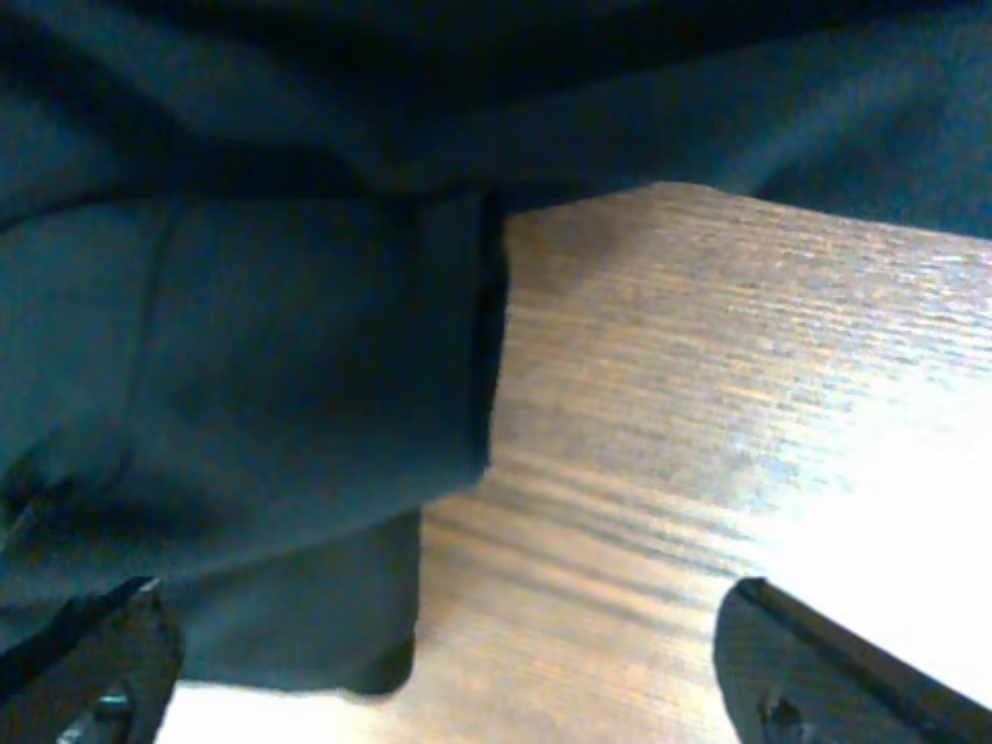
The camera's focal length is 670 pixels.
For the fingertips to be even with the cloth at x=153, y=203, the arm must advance 0.076 meters.
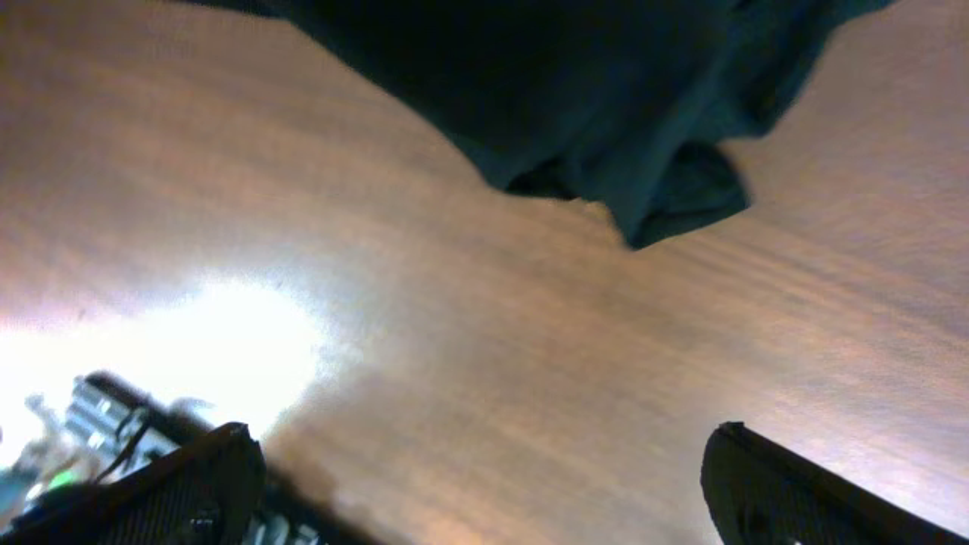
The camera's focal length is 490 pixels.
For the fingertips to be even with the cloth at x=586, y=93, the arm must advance 0.292 meters.
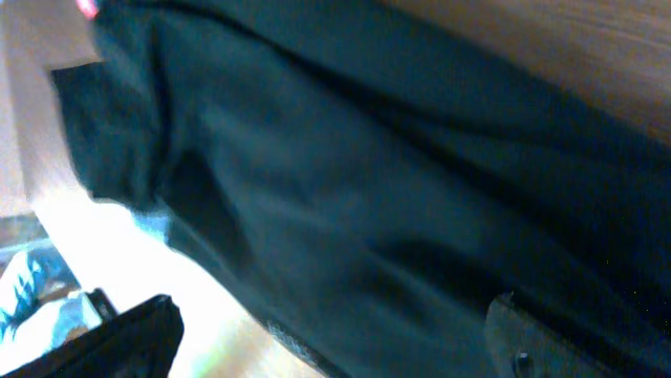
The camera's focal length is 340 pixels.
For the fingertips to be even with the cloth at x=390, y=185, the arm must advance 0.062 meters.
